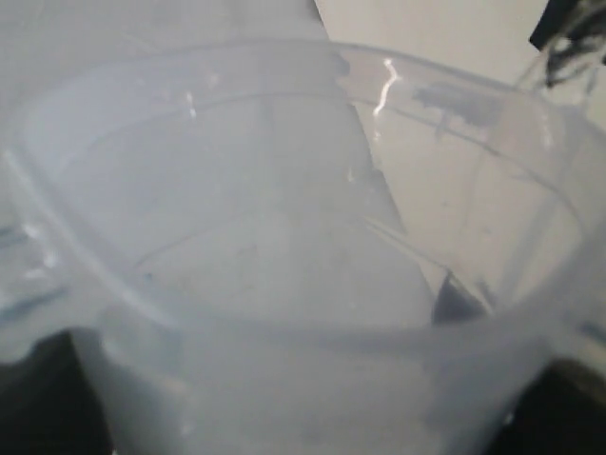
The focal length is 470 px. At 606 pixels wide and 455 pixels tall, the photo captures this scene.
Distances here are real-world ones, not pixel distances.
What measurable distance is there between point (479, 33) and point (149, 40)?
0.409 m

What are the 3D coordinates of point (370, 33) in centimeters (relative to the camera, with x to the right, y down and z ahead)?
(6.8, -19.4, 46.4)

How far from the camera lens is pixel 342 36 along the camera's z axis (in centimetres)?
54.1

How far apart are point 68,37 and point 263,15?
240 millimetres

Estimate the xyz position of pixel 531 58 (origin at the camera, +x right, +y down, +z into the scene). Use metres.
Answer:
(0.127, -0.094, 0.259)

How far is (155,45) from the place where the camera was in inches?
21.70

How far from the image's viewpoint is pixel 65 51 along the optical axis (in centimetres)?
54.2

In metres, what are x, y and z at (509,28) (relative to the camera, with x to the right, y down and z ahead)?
(0.120, -0.116, 0.271)

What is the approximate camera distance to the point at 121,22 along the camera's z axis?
57.5 cm

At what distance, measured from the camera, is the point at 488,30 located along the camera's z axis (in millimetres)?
290

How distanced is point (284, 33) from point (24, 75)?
11.98 inches

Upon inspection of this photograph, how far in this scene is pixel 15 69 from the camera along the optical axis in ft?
1.713

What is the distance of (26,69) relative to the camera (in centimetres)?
52.2

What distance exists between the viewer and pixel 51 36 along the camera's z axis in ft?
1.824

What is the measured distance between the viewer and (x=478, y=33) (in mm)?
300

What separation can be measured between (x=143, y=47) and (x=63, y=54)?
9.0 cm
